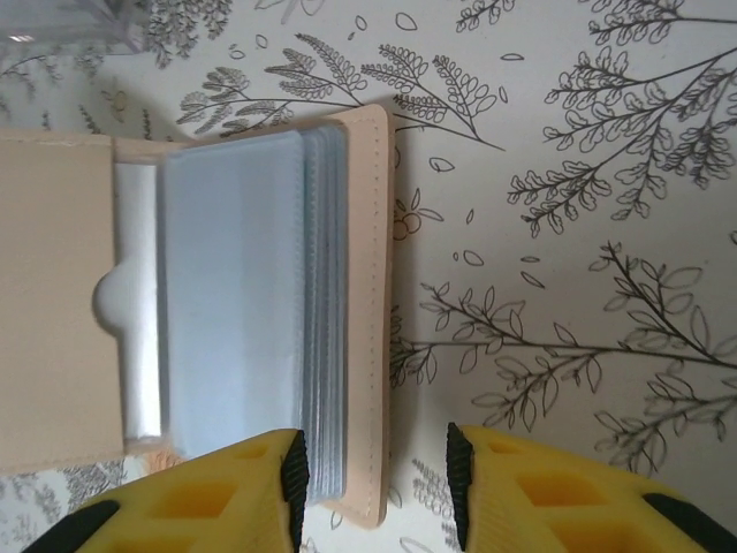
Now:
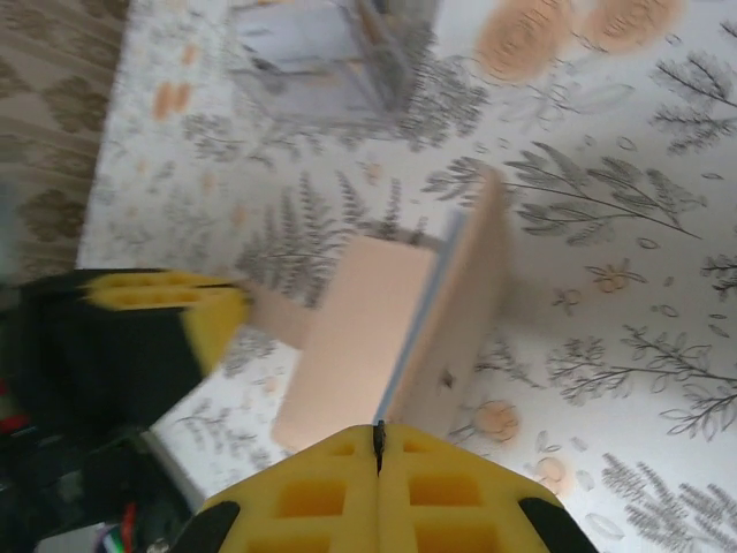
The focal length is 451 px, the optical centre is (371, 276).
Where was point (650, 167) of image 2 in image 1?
[436, 53]
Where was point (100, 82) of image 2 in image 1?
out of view
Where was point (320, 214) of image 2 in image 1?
hidden
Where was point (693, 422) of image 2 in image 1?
[510, 408]
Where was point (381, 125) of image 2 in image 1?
[117, 33]
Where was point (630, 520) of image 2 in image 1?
[447, 542]
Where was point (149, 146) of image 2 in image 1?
out of view
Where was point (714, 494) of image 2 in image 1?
hidden
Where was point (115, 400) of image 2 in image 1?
out of view
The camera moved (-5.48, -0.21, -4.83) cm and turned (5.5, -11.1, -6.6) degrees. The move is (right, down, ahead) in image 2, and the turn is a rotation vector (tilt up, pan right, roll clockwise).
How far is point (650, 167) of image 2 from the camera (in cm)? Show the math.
In image 1: (436, 53)
Lens distortion: small
Corrected for the turn = (436, 53) rotated by (-5.5, 11.1, 6.6) degrees = (548, 108)
Disparity in x = 548 - 650 = -102 px
Pixels from centre = 548 - 371 = 177 px
Depth = (focal length · move right - pixels from centre · move ahead) / disparity = (451 · (-5.48) - 177 · (-4.83)) / (-102) = (-2471.48 - (-854.91)) / (-102) = -1616.57 / (-102) = 15.8 cm
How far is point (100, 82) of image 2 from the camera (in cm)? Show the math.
In image 1: out of view, so can't triangulate
Depth by eye ≈ 55.8 cm
